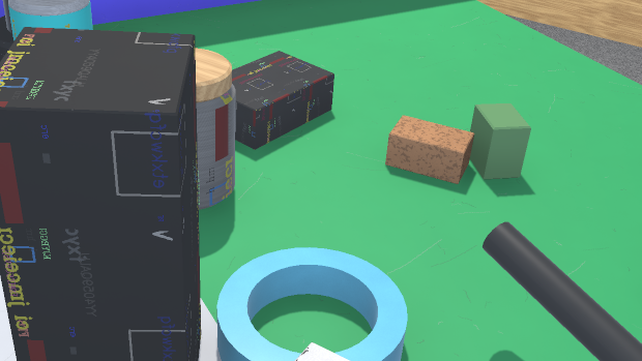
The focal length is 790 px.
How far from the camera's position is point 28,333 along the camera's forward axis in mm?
360

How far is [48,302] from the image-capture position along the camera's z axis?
0.350 m

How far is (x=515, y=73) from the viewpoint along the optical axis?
2.661 feet

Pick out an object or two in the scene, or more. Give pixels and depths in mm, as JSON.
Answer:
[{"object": "box", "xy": [429, 149], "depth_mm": 622}]

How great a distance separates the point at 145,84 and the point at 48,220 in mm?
69

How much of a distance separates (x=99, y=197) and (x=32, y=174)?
0.027 m

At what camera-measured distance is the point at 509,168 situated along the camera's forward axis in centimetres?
63.4

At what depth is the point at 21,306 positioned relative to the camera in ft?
1.151

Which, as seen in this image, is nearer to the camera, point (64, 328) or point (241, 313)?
point (64, 328)

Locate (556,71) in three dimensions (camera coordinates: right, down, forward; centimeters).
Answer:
(24.6, -11.4, 82.2)

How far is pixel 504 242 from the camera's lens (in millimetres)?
449

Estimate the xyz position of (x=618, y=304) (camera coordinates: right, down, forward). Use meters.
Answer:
(0.196, 0.082, 0.519)

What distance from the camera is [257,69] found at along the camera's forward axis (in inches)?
27.29

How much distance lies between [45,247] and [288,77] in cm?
38.0

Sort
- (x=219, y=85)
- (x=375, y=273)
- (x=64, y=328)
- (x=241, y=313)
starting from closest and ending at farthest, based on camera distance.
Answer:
(x=64, y=328) → (x=241, y=313) → (x=375, y=273) → (x=219, y=85)

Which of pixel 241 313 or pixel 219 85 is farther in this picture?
pixel 219 85

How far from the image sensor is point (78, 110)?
0.984 ft

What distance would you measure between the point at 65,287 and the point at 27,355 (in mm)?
46
